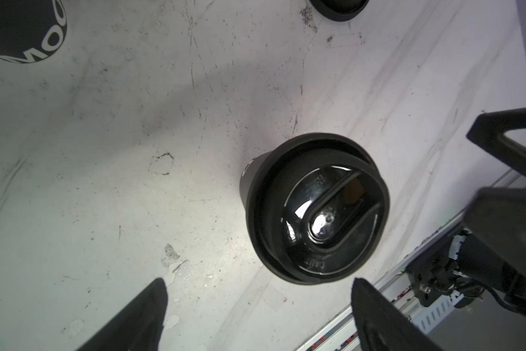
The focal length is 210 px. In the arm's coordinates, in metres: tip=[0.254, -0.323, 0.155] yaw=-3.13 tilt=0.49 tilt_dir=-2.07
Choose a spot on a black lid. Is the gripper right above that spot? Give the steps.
Black lid: pixel (339, 3)
Where the gripper would land: (227, 216)
Error right in the picture ≈ 0.119 m
Error up in the picture ≈ 0.214 m
Picture right, in the arm's axes = (cos(yaw), sin(yaw)) = (cos(-3.13), sin(-3.13)) = (-1.000, -0.012)
Picture up, in the arm's axes = (-sin(yaw), cos(yaw)) = (0.012, -1.000)
Move = error right * picture right + error up * picture up = 0.119 * (-1.000, -0.012) + 0.214 * (0.012, -1.000) = (-0.116, -0.215) m
Goal = tip + move = (0.254, -0.323) + (-0.116, -0.215) = (0.138, -0.538) m
Length of the move = sqrt((-0.116)^2 + (-0.215)^2) = 0.244 m
Lined up (within 0.02 m)? 0.244 >= 0.02, so no
